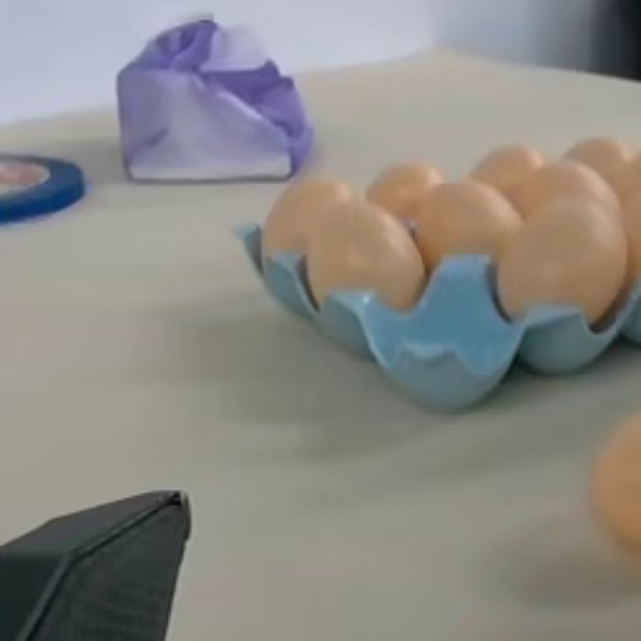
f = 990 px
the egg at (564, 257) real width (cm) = 4.3
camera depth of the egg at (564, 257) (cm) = 31.7
